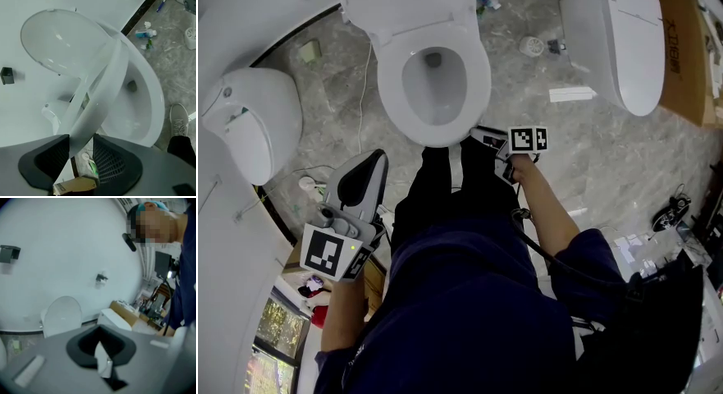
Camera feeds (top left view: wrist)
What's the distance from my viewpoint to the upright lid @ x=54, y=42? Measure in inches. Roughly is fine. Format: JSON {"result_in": 13}
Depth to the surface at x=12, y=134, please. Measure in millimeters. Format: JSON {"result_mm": 953}
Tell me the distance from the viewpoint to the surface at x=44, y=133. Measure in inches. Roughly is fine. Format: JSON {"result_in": 53}
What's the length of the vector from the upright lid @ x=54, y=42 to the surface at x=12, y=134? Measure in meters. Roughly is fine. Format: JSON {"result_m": 1.72}
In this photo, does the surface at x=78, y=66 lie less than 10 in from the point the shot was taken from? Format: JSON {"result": false}
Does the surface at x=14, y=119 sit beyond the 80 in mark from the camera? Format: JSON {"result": false}
